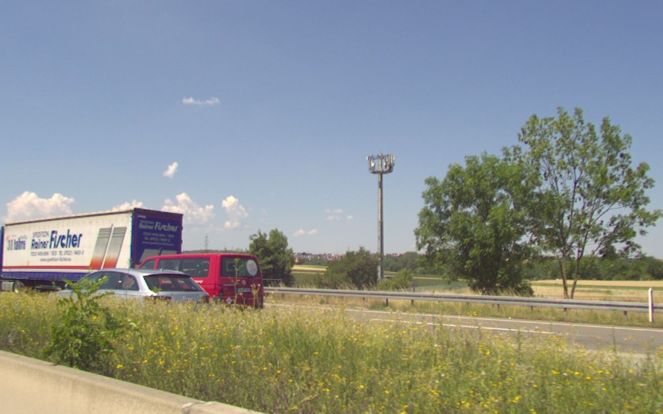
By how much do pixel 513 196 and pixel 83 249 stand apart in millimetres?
20002

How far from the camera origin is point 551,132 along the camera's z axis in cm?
2490

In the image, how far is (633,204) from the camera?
78.9 ft

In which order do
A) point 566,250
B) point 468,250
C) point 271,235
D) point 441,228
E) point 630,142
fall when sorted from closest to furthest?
point 630,142 → point 566,250 → point 468,250 → point 441,228 → point 271,235

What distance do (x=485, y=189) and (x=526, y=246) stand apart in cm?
308

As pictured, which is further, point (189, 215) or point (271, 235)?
point (271, 235)

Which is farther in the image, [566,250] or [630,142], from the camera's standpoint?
[566,250]

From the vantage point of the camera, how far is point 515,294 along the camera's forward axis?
909 inches

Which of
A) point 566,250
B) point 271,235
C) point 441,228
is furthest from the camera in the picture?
point 271,235

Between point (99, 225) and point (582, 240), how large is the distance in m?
20.9

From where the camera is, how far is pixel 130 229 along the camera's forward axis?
24.5 m

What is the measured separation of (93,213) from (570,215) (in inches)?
860

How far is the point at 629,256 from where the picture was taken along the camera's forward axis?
23.9 m

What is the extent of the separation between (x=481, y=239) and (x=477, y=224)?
723 mm

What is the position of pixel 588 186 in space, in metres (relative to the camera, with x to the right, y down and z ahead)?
(11.43, -0.82, 26.52)

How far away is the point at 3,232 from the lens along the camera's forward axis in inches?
1300

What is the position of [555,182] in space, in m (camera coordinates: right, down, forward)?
(9.43, -0.96, 24.96)

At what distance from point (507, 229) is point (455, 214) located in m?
2.41

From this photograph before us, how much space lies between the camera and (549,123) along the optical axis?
25719mm

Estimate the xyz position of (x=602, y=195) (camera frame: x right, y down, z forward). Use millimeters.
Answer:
(10147, -388, 22280)

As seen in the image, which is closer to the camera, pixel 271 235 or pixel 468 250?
pixel 468 250

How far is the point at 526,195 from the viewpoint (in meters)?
26.4

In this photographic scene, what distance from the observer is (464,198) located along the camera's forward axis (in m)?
27.4
